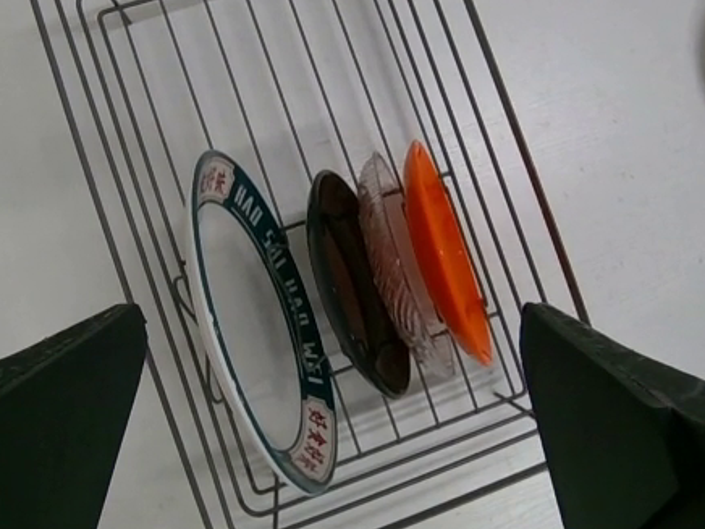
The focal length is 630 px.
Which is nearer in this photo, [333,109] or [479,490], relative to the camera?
[479,490]

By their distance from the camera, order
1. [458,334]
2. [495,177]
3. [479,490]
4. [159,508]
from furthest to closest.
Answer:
1. [495,177]
2. [159,508]
3. [479,490]
4. [458,334]

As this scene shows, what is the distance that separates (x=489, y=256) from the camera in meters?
0.488

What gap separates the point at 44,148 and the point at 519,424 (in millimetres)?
410

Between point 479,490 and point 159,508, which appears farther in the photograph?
point 159,508

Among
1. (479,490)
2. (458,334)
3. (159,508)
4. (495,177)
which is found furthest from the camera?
(495,177)

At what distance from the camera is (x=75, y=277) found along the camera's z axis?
456mm

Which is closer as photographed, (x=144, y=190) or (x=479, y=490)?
(x=479, y=490)

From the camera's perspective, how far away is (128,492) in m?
0.452

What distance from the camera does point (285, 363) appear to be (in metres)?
0.466

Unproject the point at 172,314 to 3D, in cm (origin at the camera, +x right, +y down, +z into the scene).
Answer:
(-13.1, 3.6, 46.1)

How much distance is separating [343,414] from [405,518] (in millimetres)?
86

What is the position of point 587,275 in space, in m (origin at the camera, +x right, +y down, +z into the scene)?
(0.184, 0.009, 0.496)

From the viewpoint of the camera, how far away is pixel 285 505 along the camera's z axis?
0.460 meters

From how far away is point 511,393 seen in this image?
1.589 feet

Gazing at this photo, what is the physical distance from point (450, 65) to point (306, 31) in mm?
115

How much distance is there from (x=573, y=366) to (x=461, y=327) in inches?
9.49

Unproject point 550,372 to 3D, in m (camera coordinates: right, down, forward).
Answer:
(0.041, 0.023, 0.132)

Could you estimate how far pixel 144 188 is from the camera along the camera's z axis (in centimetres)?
46.4

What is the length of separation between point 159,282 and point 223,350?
19.7 cm

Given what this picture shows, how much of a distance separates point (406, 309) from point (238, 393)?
113 millimetres

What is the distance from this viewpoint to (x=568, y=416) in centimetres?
12.2

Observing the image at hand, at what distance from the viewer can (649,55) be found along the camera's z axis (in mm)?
512
